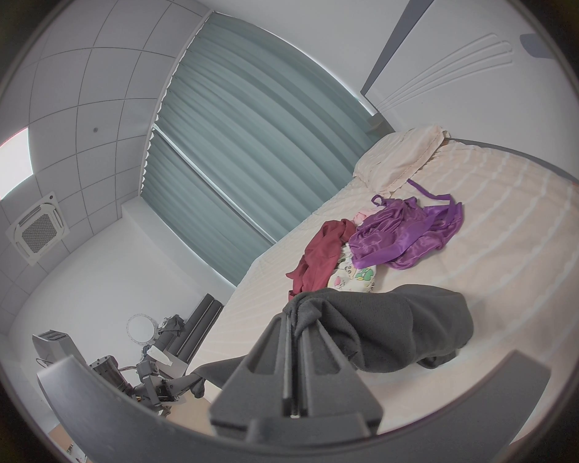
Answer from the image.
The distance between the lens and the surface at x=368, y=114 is 116 centimeters.
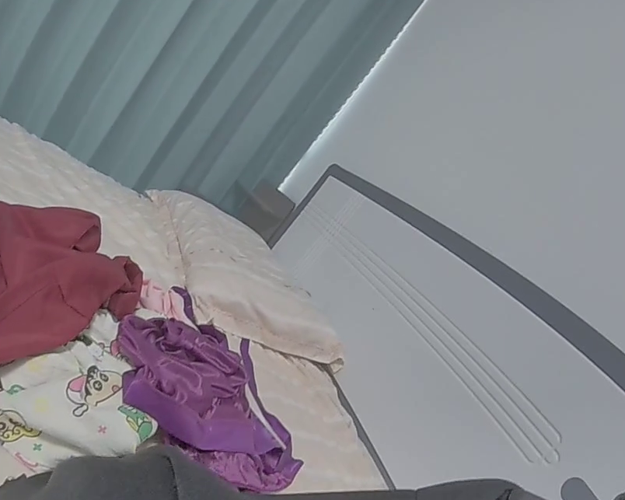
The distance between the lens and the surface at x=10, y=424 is 26 centimeters.
